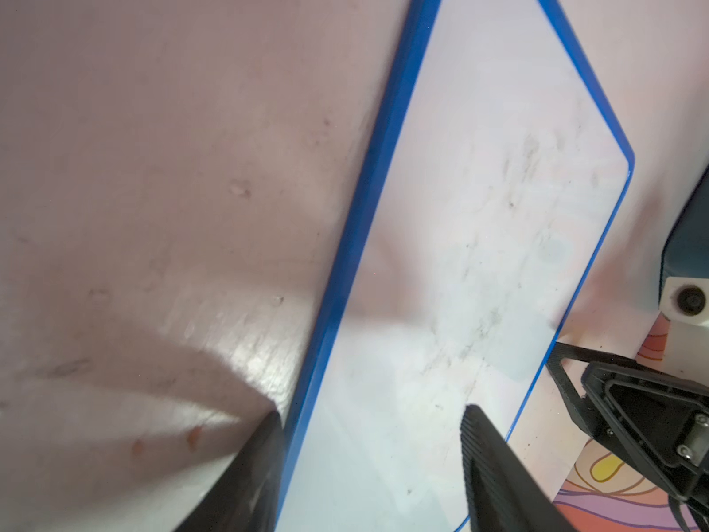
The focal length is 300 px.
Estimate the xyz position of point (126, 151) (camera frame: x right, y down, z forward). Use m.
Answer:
(-0.041, -0.019, 0.054)

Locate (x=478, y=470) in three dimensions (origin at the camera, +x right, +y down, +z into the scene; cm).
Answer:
(3.3, 5.1, 7.8)

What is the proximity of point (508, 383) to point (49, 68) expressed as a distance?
24.7 cm

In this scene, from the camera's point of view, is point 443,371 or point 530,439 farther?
point 530,439

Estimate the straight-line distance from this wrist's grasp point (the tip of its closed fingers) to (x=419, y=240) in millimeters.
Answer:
61

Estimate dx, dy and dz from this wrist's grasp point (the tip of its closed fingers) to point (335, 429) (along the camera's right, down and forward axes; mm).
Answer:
(-10, 10, 20)

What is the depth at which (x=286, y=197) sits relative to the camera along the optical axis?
0.073m

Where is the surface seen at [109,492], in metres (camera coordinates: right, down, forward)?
(-0.060, 0.052, 0.075)

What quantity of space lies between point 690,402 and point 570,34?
0.227 meters

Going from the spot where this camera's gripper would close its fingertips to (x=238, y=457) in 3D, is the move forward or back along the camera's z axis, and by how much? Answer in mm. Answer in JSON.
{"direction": "back", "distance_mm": 21}

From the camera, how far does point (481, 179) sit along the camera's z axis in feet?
0.357

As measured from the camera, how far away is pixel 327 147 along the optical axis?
74 millimetres

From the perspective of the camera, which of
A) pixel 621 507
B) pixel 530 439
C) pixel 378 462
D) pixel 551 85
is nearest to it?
pixel 551 85

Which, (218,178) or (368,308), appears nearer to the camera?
(218,178)

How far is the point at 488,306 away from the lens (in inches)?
5.76

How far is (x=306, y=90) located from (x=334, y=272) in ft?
0.148

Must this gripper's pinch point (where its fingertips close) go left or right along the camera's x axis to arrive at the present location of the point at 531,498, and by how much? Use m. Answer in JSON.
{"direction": "right", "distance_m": 0.034}

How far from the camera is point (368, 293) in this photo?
10.0 centimetres

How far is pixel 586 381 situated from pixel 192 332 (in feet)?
0.840

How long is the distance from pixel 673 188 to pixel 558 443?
330mm

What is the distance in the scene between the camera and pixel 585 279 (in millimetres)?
227

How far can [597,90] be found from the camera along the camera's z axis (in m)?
0.135

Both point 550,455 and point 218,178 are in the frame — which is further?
point 550,455

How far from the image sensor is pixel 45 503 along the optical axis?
68 millimetres

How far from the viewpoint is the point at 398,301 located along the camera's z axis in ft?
0.361

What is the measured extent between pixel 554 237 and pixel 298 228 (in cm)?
15.0

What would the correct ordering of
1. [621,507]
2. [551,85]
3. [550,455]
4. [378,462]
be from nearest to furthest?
1. [551,85]
2. [378,462]
3. [550,455]
4. [621,507]
